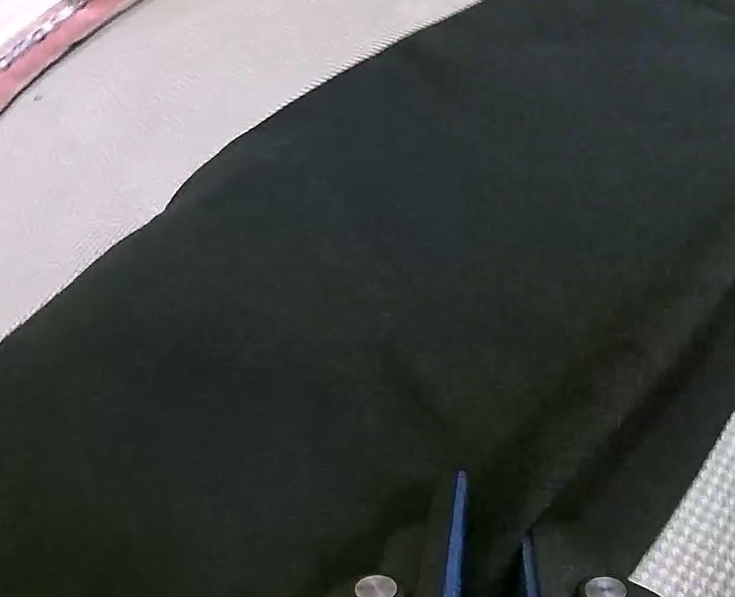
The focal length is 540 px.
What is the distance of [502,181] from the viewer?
169 mm

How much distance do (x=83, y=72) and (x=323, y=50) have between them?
206 millimetres

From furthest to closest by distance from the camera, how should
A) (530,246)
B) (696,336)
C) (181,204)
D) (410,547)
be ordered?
(181,204) → (530,246) → (696,336) → (410,547)

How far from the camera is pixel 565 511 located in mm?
111

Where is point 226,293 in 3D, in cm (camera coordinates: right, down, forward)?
(-4.3, -0.2, 16.3)

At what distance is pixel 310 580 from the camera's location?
115mm

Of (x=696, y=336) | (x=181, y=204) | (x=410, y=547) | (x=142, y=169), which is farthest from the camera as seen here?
(x=142, y=169)

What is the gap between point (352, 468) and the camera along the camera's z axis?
0.419 feet

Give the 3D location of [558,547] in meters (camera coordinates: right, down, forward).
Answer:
(0.031, 0.042, 0.080)

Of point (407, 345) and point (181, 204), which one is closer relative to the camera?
point (407, 345)

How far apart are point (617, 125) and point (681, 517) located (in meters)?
0.136

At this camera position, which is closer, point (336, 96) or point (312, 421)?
point (312, 421)

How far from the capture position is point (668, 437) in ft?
0.382

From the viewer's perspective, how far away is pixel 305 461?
131 mm

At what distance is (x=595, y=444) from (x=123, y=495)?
0.127 metres

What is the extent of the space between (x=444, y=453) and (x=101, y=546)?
10.1 centimetres

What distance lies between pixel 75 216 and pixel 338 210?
14.6 centimetres

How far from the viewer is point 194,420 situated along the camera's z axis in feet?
0.471

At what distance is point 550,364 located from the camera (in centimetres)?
13.0

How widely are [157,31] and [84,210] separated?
185 mm

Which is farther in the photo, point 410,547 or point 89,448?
point 89,448

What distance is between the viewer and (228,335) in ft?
0.507

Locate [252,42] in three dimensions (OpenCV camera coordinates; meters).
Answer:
(-0.073, -0.147, 0.288)
